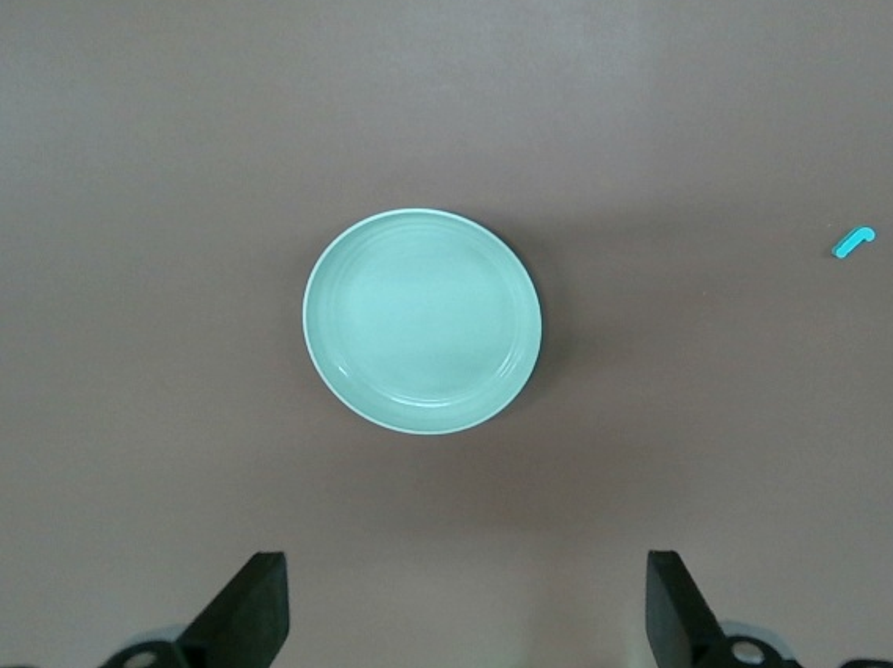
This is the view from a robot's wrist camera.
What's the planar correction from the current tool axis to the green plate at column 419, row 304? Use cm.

left 6.5 centimeters; up 5.6 centimeters

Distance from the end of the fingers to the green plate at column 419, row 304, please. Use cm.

about 37.1 centimeters

